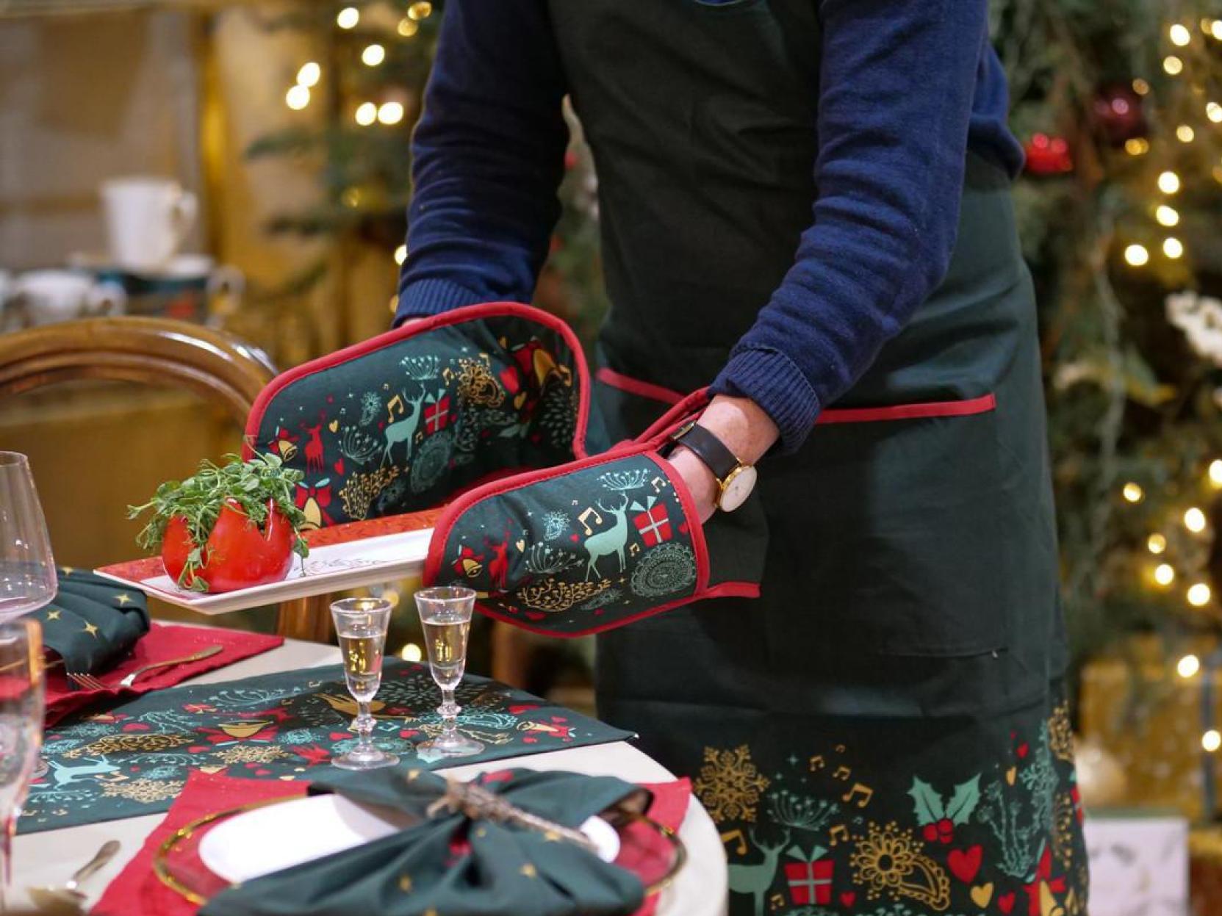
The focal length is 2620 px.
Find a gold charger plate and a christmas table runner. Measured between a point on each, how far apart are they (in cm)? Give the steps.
Gold charger plate: at (201, 881), depth ≈ 160.3 cm
Christmas table runner: at (272, 737), depth ≈ 192.0 cm
Offset across the image ≈ 6.7 cm
Depth offset = 192.0 − 160.3 = 31.7 cm
Total distance = √(offset across the image² + depth offset²) = √(6.7² + 31.7²) = 32.4 cm
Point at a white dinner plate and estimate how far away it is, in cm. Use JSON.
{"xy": [322, 836], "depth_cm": 166.2}
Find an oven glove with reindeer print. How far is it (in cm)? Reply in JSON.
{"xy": [425, 411], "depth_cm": 216.4}
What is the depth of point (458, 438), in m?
2.210
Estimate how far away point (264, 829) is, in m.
1.662
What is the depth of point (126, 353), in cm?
247.2
